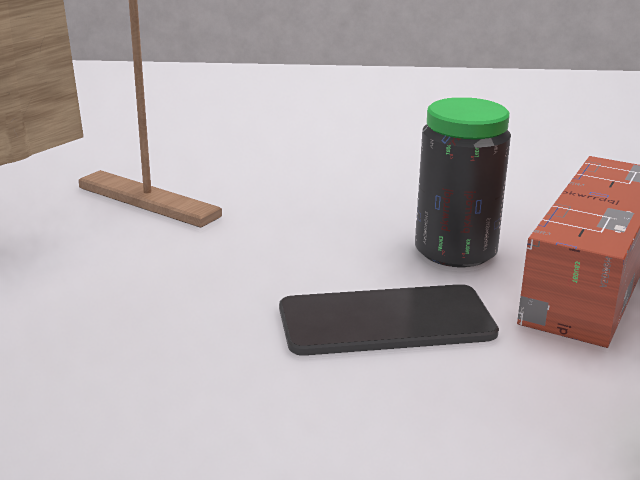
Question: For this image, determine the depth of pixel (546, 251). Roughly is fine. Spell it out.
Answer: Sixty-five centimetres

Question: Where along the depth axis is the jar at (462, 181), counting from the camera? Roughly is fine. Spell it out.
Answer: Seventy-three centimetres

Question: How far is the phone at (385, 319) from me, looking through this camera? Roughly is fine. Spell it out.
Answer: Sixty-seven centimetres

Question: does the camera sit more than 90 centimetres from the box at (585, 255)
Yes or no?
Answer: No

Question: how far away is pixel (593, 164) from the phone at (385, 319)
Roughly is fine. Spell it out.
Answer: Twenty-five centimetres

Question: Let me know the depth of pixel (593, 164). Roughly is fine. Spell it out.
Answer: Seventy-nine centimetres

